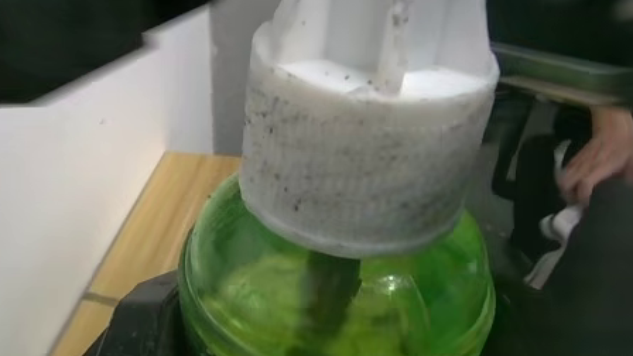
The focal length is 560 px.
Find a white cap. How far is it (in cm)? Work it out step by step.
Pixel: (375, 71)
Edge pixels: (250, 66), (494, 85)
Span in the image = √((494 − 250)² + (85 − 66)²) = 245 px
True span ≈ 2.5 cm
Distance = focal length × true span ÷ span in the image = 560 × 2.5 ÷ 245 = 5.7 cm
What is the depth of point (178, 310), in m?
0.08
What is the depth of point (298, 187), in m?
0.06
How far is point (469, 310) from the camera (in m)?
0.07
